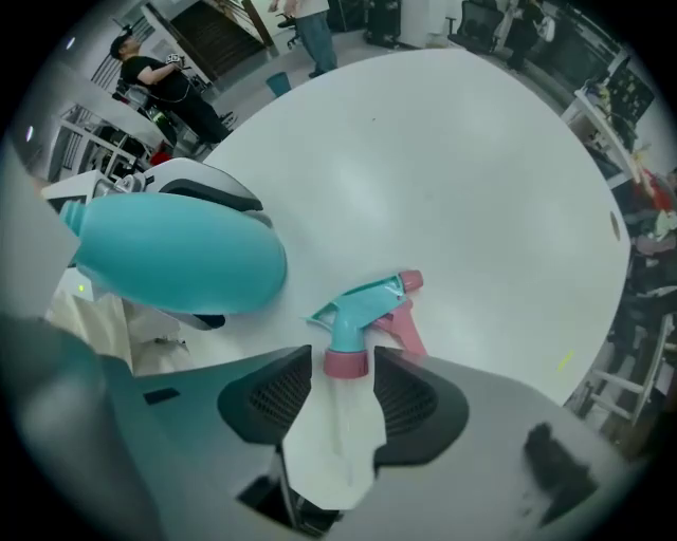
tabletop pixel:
(x=444, y=181)
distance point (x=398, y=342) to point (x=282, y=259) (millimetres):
121
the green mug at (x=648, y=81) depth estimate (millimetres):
not visible
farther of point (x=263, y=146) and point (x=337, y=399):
point (x=263, y=146)
